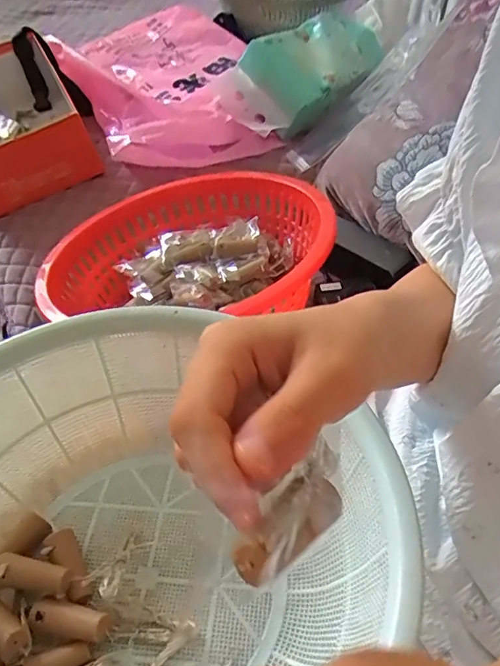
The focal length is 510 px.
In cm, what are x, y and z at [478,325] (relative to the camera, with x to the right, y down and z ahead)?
(12.5, -0.4, 27.7)

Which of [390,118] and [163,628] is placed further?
[390,118]

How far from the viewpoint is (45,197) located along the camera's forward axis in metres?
0.77

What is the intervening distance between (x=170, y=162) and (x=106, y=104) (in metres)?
0.20

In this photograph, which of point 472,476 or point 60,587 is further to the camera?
point 60,587

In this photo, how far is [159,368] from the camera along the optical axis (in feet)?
1.37

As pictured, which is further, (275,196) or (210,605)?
(275,196)

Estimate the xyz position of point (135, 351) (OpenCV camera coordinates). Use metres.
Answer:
(-0.090, 0.015, 0.406)

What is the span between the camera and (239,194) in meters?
0.68

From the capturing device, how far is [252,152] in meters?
0.82

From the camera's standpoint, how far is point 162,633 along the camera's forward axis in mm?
325

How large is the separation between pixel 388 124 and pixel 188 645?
625 mm

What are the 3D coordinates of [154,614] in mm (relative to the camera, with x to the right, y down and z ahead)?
(-64, 189, 338)

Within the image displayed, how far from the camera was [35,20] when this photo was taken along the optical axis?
1.13 metres

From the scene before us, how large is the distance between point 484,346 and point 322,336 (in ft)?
0.46

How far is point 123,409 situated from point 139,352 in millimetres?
55

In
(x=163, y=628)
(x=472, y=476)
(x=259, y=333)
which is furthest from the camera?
(x=163, y=628)

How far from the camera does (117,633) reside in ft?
1.08

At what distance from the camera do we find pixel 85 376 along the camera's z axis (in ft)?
1.33

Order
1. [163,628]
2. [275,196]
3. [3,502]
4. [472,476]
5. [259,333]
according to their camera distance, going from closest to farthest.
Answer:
[259,333] → [472,476] → [163,628] → [3,502] → [275,196]

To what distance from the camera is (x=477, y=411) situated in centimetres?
28.1

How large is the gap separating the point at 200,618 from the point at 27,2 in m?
1.26

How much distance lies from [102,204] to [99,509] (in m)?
0.52
